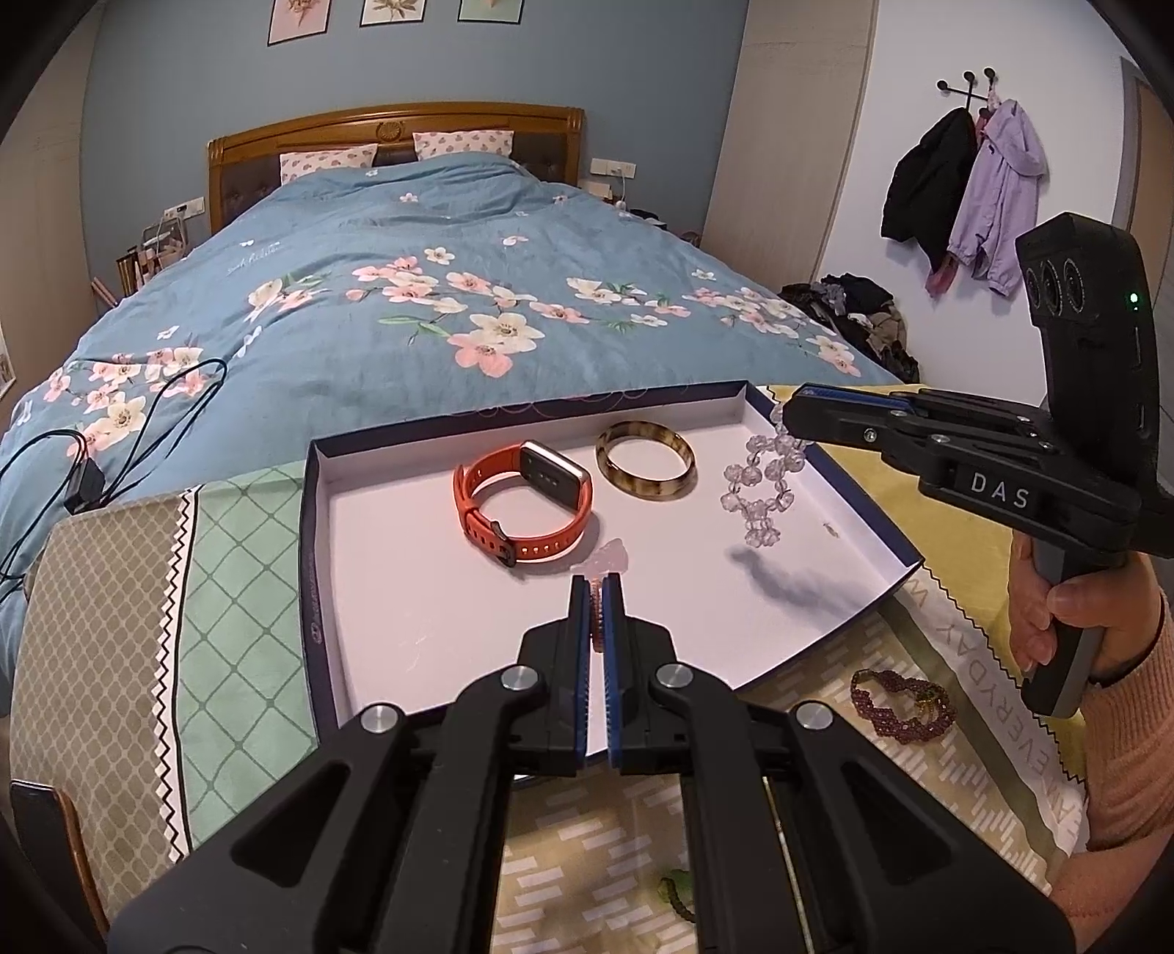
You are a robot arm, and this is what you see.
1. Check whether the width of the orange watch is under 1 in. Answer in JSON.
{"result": false}
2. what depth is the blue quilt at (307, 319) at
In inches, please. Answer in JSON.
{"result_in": 17.9}
